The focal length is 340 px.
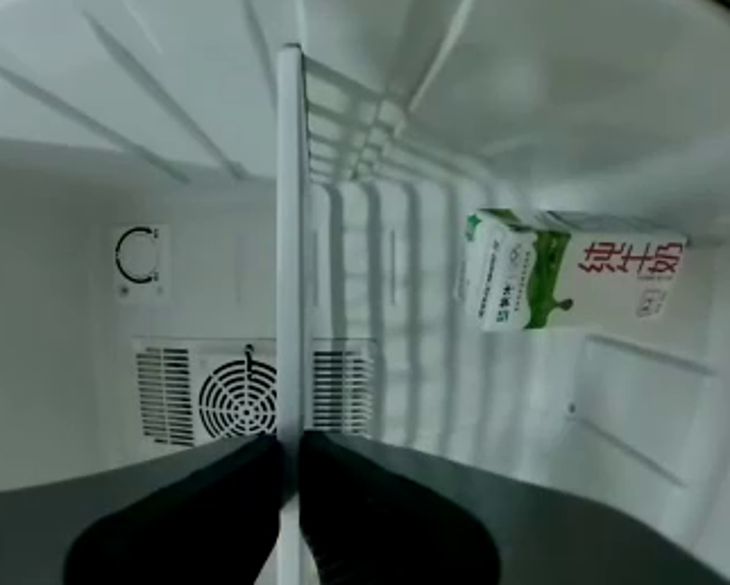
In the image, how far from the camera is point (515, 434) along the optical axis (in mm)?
291

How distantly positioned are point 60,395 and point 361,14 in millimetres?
297

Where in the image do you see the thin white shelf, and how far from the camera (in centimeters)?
(291, 234), 10.0 centimeters

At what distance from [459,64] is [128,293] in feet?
0.903

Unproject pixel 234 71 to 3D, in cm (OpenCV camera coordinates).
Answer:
(-3.9, -7.0, 9.0)

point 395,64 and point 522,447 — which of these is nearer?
point 395,64

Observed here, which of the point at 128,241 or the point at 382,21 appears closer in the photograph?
the point at 382,21

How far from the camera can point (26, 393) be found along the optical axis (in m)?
0.155

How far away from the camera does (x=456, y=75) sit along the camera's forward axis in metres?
0.104

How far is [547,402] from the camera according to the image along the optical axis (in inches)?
11.01

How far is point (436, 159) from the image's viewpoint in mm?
199

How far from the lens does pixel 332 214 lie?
25.1cm

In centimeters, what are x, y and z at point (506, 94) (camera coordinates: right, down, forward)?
(5.6, -7.3, 11.7)

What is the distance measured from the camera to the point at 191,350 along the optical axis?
250 mm

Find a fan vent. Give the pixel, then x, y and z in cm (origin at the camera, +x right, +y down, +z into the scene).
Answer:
(239, 397), at (-9.4, 8.3, 24.7)

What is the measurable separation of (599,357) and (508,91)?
19.8cm

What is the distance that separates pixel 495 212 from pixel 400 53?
0.314 ft

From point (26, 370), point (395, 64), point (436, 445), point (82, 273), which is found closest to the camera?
point (395, 64)

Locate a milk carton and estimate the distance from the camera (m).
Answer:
(567,273), 0.152 m

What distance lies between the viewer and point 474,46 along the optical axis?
0.285ft
